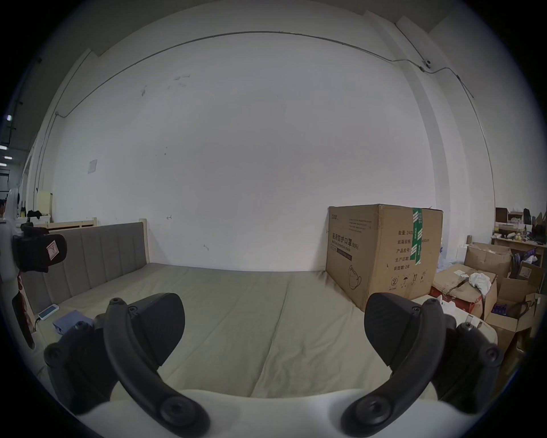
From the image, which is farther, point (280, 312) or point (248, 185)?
point (248, 185)

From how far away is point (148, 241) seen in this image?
1.13m

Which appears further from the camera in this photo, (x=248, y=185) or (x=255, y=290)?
(x=248, y=185)

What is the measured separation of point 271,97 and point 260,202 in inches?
36.13

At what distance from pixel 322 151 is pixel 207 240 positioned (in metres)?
1.12

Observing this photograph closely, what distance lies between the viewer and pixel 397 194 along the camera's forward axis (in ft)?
3.97

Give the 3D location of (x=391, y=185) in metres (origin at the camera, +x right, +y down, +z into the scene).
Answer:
(1.073, -0.310, 1.203)

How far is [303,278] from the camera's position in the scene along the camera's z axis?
1041mm

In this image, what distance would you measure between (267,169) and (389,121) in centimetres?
138.2

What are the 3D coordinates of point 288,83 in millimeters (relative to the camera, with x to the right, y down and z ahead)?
(136, -1227, 1121)

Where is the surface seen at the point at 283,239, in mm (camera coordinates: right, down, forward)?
(75, 146, 1184)

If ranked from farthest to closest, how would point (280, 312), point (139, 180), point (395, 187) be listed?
point (395, 187) → point (139, 180) → point (280, 312)

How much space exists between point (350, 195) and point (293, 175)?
1.595ft

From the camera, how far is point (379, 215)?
0.58 m

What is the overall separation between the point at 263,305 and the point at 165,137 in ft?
4.94

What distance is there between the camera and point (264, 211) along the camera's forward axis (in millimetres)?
1169

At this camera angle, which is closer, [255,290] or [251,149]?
[255,290]

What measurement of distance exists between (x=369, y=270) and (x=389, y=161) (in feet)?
3.79

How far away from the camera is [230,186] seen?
1149mm

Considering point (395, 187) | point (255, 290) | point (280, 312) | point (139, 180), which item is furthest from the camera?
point (395, 187)

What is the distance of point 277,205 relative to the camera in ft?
3.84

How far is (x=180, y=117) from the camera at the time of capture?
1.10 meters

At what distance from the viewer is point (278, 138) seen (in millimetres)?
1145
